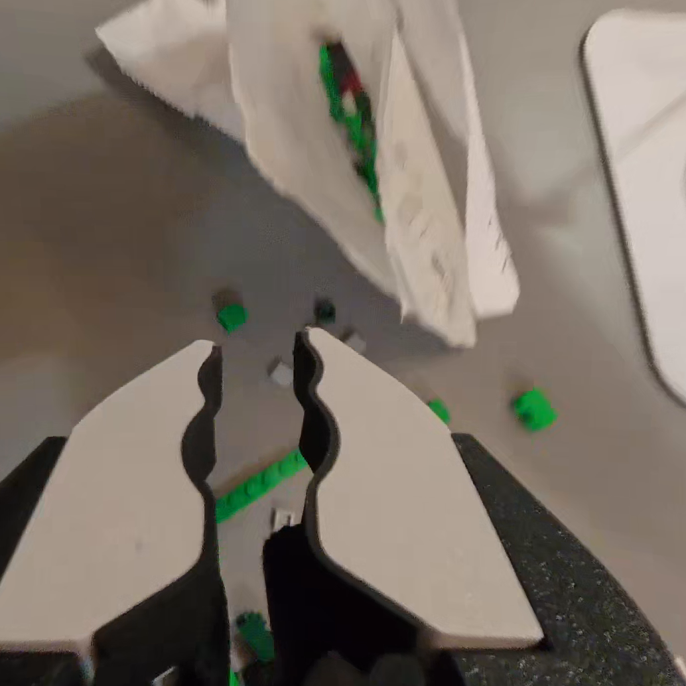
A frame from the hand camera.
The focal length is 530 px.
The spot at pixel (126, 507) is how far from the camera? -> 7.4 centimeters.
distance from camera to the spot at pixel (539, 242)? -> 28.4 centimeters.
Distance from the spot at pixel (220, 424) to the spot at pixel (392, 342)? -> 8.5 centimeters.
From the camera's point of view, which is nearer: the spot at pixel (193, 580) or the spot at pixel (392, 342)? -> The spot at pixel (193, 580).
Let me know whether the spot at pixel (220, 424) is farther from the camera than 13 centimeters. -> Yes.
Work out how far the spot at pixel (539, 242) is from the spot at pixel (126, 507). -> 25.5 centimeters.
